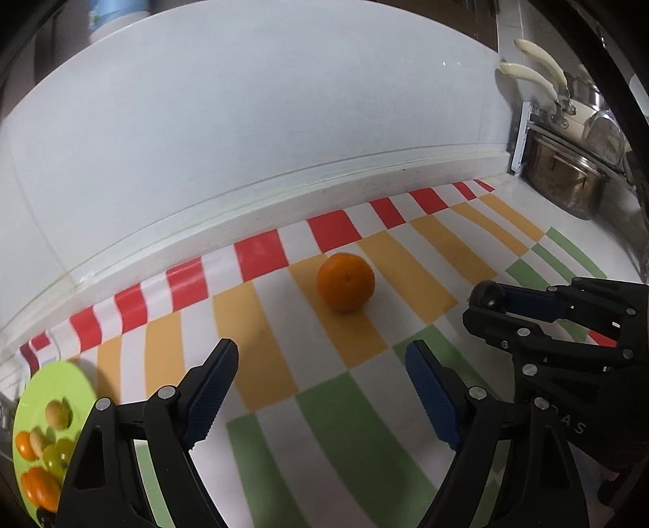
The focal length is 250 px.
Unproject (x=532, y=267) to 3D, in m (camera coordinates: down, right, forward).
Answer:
(-0.009, 0.223, 0.193)

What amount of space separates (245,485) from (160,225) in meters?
0.21

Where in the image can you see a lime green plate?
(57,378)

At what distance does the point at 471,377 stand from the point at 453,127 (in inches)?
12.77

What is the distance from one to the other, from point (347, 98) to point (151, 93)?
0.577 ft

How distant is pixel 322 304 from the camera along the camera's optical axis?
186 millimetres

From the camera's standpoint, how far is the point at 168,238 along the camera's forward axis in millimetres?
196

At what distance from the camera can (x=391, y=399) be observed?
131 mm

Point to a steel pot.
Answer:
[568,183]

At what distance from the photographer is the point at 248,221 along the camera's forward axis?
0.713ft

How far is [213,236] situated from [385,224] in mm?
170

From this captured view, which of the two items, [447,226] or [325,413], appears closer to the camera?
[325,413]

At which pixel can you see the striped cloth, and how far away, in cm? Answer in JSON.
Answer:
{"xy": [284, 467], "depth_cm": 10.6}

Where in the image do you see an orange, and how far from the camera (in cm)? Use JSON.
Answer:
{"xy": [346, 282], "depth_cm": 16.1}

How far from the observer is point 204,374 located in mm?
83

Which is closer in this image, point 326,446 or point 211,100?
point 326,446

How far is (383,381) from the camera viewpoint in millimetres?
140

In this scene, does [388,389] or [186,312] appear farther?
[186,312]

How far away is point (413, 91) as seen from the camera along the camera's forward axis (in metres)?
0.21

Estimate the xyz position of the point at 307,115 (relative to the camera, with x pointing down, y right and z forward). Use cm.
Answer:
(-14.5, -1.3, 19.2)

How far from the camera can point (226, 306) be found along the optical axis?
19.1cm
